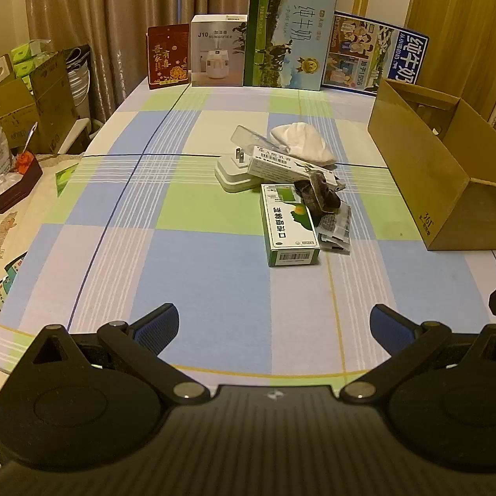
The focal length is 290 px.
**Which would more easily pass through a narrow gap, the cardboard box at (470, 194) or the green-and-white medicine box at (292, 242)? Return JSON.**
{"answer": "the green-and-white medicine box"}

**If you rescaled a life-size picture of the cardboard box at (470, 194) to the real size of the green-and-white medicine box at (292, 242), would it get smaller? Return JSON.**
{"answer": "yes"}

